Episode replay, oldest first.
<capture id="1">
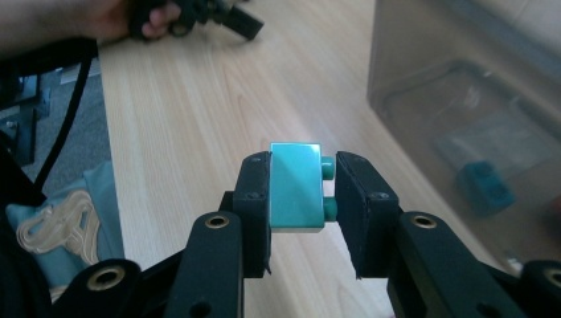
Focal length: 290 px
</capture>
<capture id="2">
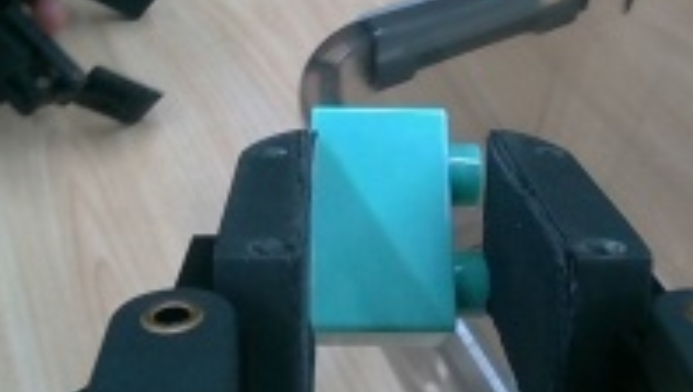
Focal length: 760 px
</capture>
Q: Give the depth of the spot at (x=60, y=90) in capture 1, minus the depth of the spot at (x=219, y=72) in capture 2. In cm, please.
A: 88.0 cm
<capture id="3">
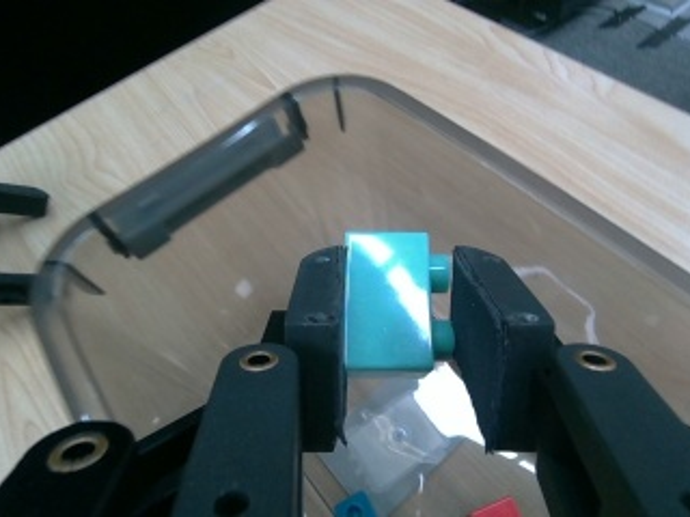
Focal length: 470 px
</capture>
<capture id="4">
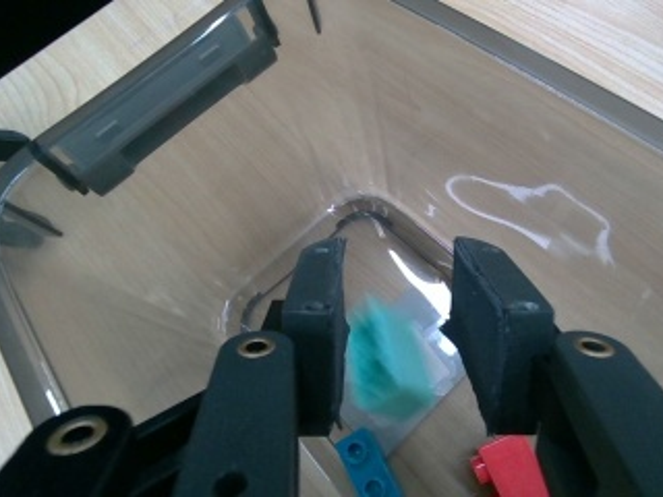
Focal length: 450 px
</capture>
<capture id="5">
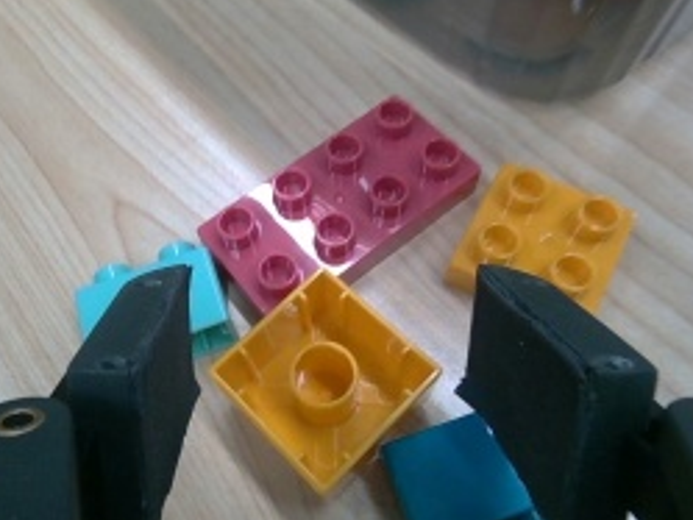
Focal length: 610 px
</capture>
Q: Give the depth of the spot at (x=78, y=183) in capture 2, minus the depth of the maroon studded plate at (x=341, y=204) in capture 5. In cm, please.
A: 23.1 cm
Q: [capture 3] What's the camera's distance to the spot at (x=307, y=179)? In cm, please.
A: roughly 23.7 cm
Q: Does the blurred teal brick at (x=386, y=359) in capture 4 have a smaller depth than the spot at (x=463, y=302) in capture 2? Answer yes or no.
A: no
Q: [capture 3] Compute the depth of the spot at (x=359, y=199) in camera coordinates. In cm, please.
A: roughly 25.4 cm
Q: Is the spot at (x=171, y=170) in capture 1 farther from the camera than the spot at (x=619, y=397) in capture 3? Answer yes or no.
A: yes
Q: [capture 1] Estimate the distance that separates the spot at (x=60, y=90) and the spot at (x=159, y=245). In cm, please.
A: roughly 147.3 cm
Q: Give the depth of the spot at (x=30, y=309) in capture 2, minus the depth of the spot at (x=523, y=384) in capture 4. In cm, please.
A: 26.4 cm
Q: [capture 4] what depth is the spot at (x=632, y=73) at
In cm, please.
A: roughly 26.4 cm
